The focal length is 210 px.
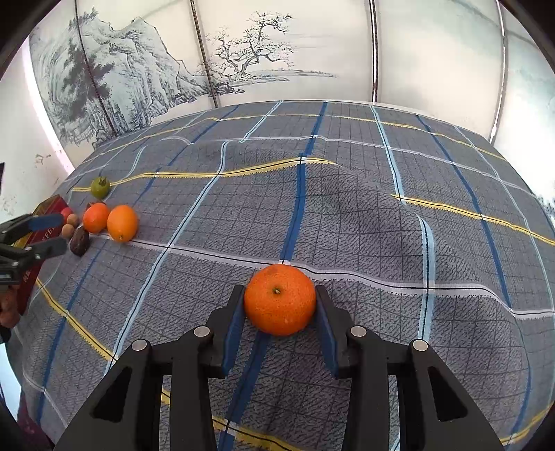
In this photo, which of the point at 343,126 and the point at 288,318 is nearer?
the point at 288,318

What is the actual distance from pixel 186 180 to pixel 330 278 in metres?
0.207

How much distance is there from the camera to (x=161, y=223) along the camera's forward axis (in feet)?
0.638

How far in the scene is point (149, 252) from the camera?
0.172 meters

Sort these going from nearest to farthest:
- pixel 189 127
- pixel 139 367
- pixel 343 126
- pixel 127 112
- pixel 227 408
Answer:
pixel 139 367
pixel 227 408
pixel 343 126
pixel 189 127
pixel 127 112

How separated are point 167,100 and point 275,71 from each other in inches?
15.30

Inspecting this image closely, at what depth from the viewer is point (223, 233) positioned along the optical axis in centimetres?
17.4

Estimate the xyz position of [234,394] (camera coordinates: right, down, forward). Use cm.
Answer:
(-2.4, 8.8, 9.2)

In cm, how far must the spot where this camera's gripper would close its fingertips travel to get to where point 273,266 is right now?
2.5

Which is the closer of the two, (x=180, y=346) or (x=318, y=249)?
(x=180, y=346)

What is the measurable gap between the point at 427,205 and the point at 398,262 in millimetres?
89

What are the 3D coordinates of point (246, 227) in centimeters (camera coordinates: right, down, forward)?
(-2.6, -0.6, 17.5)

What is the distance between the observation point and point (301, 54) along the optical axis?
43.0 cm

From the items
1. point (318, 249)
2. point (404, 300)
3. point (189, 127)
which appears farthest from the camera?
point (189, 127)

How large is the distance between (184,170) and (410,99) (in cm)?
62.4

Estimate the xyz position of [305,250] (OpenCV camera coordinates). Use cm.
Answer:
(1.9, 1.1, 15.1)

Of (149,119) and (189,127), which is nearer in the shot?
(189,127)

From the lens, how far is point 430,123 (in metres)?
0.314

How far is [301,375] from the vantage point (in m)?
0.096

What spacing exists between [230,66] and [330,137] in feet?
1.584

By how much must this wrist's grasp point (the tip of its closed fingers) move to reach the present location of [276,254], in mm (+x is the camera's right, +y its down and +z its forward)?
(-3, -22, 24)

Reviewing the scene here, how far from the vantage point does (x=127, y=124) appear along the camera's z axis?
62.0 centimetres

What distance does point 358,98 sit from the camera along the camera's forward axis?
1.616ft

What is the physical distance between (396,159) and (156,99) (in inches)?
30.64

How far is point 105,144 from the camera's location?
0.589m

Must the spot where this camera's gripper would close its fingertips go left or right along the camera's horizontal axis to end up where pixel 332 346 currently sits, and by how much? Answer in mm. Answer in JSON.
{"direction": "right", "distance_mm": 19}

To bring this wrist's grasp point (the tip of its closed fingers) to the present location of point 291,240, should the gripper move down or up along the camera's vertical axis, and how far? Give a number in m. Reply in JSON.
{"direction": "up", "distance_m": 0.032}
